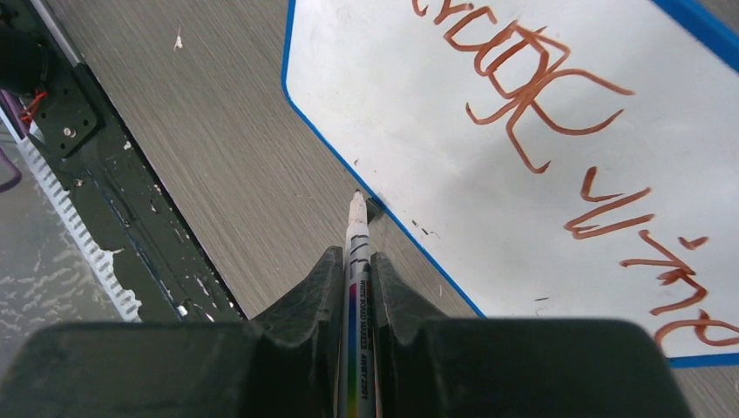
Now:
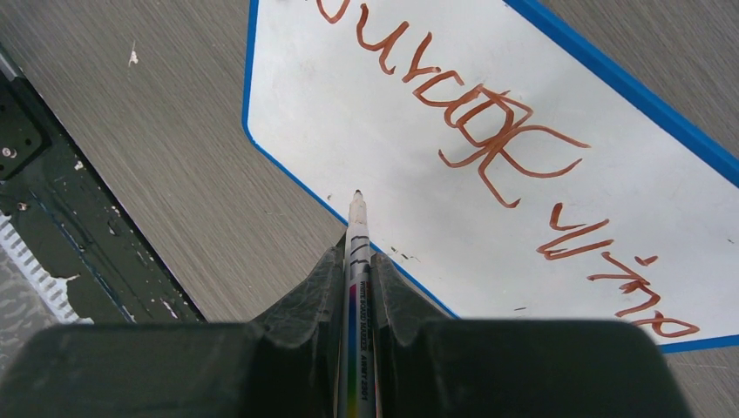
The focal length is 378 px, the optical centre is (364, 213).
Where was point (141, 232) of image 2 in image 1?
[179, 211]
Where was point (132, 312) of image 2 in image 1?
[168, 286]
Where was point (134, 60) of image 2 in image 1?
[179, 45]
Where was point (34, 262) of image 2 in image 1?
[87, 235]
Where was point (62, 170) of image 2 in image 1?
[113, 149]
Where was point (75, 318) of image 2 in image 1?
[119, 289]
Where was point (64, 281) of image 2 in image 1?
[111, 254]
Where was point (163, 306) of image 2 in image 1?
[196, 283]
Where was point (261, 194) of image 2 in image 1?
[291, 176]
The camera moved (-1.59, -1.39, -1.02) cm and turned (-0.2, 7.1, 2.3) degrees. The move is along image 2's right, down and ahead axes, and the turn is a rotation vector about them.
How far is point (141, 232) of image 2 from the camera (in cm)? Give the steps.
In image 1: (179, 211)
Lens distortion: small
Without the rotation = (179, 211) rotated by (0.2, -7.1, -2.3) degrees = (117, 218)
Parallax in x = 117 − 141 = -24 px
Pixels from centre = 117 − 364 = -247 px
Depth = (focal length × move right − pixels from centre × move ahead) / parallax = (378 × (-1.59) − (-247) × (-1.02)) / (-24) = (-601.02 − 251.94) / (-24) = -852.96 / (-24) = 35.5 cm
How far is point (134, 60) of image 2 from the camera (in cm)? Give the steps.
In image 1: (179, 45)
Lens distortion: small
Without the rotation = (179, 45) rotated by (0.2, -7.1, -2.3) degrees = (109, 40)
Parallax in x = 109 − 134 = -25 px
Pixels from centre = 109 − 364 = -255 px
Depth = (focal length × move right − pixels from centre × move ahead) / parallax = (378 × (-1.59) − (-255) × (-1.02)) / (-25) = (-601.02 − 260.1) / (-25) = -861.12 / (-25) = 34.4 cm
